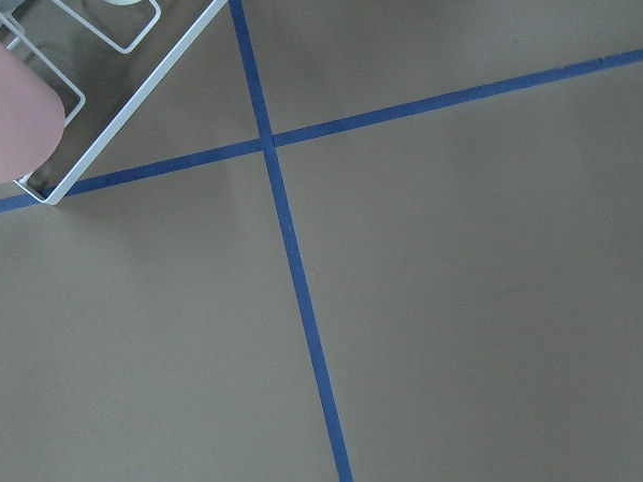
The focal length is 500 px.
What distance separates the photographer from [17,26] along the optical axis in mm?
396

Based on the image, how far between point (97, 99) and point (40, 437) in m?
0.264

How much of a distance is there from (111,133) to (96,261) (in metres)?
0.101

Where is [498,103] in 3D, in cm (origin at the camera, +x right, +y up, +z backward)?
(13.9, 10.8, -39.3)

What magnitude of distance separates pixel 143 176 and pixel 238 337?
0.146m

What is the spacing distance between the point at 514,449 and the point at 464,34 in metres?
0.323

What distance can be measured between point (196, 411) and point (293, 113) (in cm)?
24.2

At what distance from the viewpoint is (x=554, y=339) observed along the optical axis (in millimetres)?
381

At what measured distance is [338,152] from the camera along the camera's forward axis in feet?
1.285

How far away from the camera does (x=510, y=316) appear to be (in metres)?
0.382

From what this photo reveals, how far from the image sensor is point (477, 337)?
381 mm

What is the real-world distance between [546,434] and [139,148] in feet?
1.255

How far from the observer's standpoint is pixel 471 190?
389 mm

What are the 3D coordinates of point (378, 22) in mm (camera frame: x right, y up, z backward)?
(45, 174, -398)

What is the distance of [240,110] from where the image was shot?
1.294 ft

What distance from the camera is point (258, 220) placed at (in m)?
0.388

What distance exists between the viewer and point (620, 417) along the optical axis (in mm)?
376

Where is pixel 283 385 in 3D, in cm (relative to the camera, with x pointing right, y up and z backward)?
(-2.9, -11.0, -37.9)
